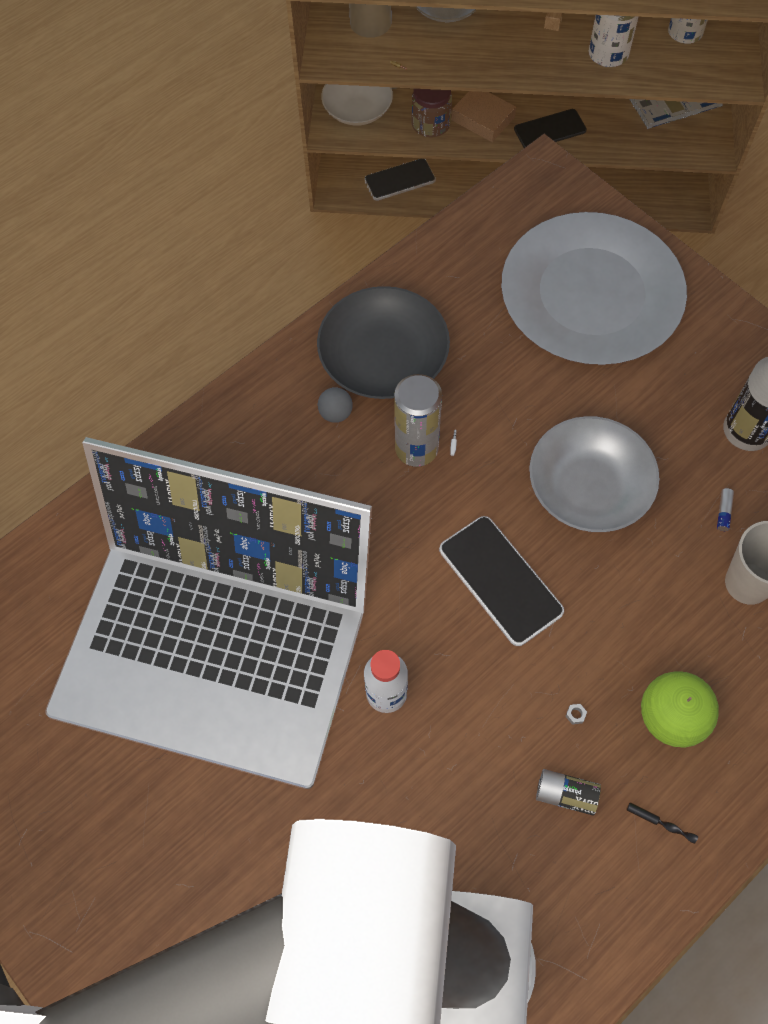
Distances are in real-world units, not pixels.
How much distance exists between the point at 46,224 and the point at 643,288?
1.515 m

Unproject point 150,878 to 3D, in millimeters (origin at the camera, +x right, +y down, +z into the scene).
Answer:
(-242, 379, 1101)

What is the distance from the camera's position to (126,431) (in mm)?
2159

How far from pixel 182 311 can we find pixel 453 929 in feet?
5.868

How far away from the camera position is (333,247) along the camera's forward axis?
2341 millimetres

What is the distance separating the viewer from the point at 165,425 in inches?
51.94

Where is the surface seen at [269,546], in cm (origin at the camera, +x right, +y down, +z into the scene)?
(-12.4, 3.7, 114.9)

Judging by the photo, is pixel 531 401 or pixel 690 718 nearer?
pixel 690 718

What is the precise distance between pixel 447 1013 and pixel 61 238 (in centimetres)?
194.7

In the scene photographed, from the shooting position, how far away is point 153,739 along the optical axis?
1.148 meters

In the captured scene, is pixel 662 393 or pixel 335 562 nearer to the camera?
pixel 335 562

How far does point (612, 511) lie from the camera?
125.7cm

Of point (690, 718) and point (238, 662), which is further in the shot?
point (238, 662)

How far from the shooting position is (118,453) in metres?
1.091

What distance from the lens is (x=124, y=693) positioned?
116.9 centimetres

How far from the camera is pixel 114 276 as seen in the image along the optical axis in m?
2.317

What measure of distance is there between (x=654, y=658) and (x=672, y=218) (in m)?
1.456
